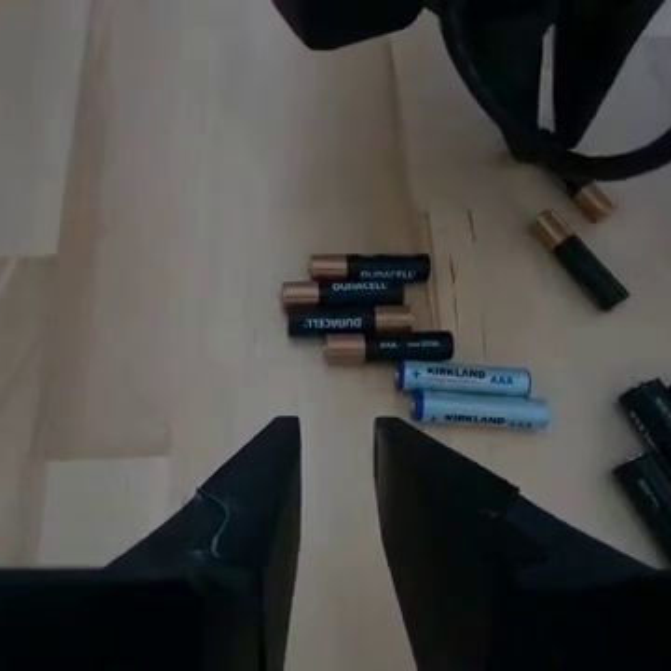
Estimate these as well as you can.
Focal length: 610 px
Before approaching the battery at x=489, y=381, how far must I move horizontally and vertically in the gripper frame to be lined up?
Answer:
right 6.0 cm / down 2.7 cm
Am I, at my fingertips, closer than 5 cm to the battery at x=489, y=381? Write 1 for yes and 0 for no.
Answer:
0
